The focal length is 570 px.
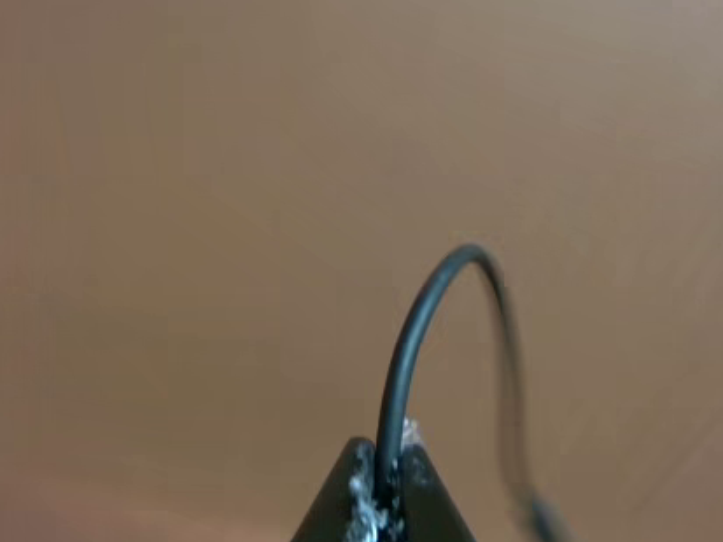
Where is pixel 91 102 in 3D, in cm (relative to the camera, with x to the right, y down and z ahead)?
(-23.6, -14.9, 51.1)

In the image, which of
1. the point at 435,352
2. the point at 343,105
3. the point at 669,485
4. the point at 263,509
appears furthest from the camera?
the point at 263,509

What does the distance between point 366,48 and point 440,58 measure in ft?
0.197

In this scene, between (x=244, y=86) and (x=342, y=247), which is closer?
(x=244, y=86)

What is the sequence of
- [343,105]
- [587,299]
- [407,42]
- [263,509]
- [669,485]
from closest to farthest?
[407,42] → [343,105] → [587,299] → [669,485] → [263,509]

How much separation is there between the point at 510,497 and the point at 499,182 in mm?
413

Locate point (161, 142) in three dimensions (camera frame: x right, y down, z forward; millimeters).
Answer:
(-179, -116, 521)

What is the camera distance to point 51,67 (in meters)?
0.500

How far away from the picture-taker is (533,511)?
0.701m

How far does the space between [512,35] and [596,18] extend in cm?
6.4

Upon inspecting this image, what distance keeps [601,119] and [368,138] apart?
0.196 m

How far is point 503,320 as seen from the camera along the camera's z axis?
56.6cm

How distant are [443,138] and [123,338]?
16.07 inches

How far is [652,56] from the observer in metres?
0.430

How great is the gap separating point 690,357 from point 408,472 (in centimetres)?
58.9

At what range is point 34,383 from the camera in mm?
685

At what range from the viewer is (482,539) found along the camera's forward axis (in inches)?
29.11

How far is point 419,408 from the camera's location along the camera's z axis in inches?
25.04

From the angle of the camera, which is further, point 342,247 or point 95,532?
point 95,532

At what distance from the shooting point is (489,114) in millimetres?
470

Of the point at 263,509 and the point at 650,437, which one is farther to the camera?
the point at 263,509

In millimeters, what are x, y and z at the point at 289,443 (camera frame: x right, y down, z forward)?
(-85, 206, 688)

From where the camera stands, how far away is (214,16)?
1.521 feet
